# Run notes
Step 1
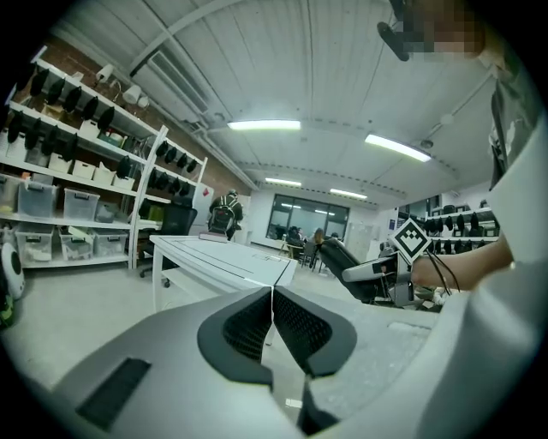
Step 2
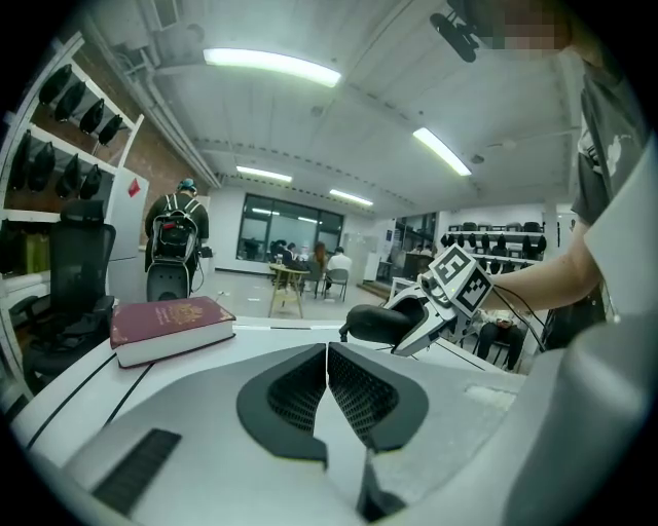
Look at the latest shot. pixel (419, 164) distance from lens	2.25 metres
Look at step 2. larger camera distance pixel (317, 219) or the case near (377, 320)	Pixel (317, 219)
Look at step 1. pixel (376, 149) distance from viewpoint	1.94 metres
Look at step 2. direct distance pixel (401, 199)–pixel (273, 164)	3.40 metres
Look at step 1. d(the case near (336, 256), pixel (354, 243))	5.30 metres
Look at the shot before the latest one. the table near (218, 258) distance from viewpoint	0.60 metres
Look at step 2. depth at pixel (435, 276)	0.22 metres
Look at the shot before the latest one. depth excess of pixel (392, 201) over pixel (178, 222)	1.90 metres
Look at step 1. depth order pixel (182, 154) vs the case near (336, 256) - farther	Pixel (182, 154)
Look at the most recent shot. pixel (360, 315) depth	0.22 metres
